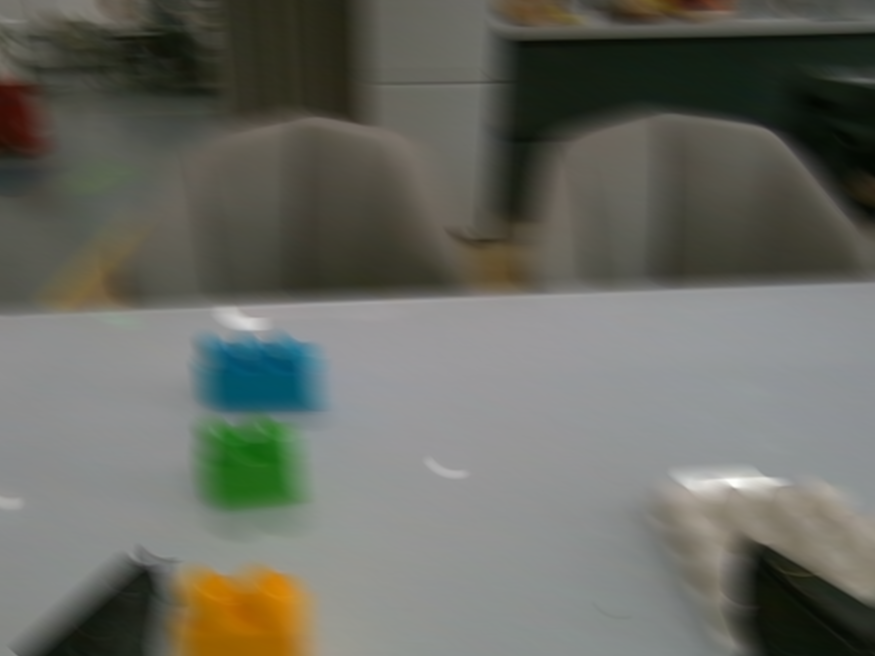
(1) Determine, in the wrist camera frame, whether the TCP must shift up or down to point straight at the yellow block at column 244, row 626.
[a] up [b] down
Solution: b
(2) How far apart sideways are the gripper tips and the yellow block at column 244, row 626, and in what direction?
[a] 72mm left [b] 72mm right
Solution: a
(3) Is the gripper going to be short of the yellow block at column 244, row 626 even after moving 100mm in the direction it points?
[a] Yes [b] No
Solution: a
